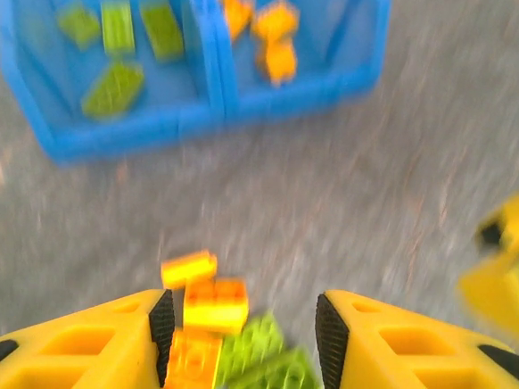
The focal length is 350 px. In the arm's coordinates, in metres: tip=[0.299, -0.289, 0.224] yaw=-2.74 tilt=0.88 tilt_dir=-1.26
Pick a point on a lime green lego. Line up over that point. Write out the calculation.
Lime green lego: pixel (112, 95)
Where the gripper would land: (221, 324)
Error right in the picture ≈ -0.109 m
Error up in the picture ≈ 0.205 m
Picture right, in the arm's axes = (cos(yaw), sin(yaw)) = (cos(-2.74), sin(-2.74)) = (-0.920, -0.391)
Picture up, in the arm's axes = (-sin(yaw), cos(yaw)) = (0.391, -0.920)
Move = error right · picture right + error up · picture up = -0.109 · (-0.920, -0.391) + 0.205 · (0.391, -0.920) = (0.180, -0.146) m
New position = tip + move = (0.299, -0.289) + (0.180, -0.146) = (0.479, -0.435) m
Distance to move = √(0.180² + (-0.146)²) = 0.232 m
Lined up already (within 0.02 m)? 0.232 ≥ 0.02, so no
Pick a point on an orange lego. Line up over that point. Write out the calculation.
Orange lego: pixel (197, 266)
Where the gripper would land: (221, 324)
Error right in the picture ≈ -0.019 m
Error up in the picture ≈ 0.042 m
Picture right, in the arm's axes = (cos(yaw), sin(yaw)) = (cos(-2.74), sin(-2.74)) = (-0.920, -0.391)
Picture up, in the arm's axes = (-sin(yaw), cos(yaw)) = (0.391, -0.920)
Move = error right · picture right + error up · picture up = -0.019 · (-0.920, -0.391) + 0.042 · (0.391, -0.920) = (0.034, -0.031) m
New position = tip + move = (0.299, -0.289) + (0.034, -0.031) = (0.333, -0.320) m
Distance to move = √(0.034² + (-0.031)²) = 0.046 m
Lined up already (within 0.02 m)? 0.046 ≥ 0.02, so no
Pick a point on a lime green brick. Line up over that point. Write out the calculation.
Lime green brick: pixel (78, 22)
Where the gripper would land: (221, 324)
Error right in the picture ≈ -0.157 m
Error up in the picture ≈ 0.296 m
Picture right, in the arm's axes = (cos(yaw), sin(yaw)) = (cos(-2.74), sin(-2.74)) = (-0.920, -0.391)
Picture up, in the arm's axes = (-sin(yaw), cos(yaw)) = (0.391, -0.920)
Move = error right · picture right + error up · picture up = -0.157 · (-0.920, -0.391) + 0.296 · (0.391, -0.920) = (0.260, -0.211) m
New position = tip + move = (0.299, -0.289) + (0.260, -0.211) = (0.559, -0.500) m
Distance to move = √(0.260² + (-0.211)²) = 0.335 m
Lined up already (within 0.02 m)? 0.335 ≥ 0.02, so no
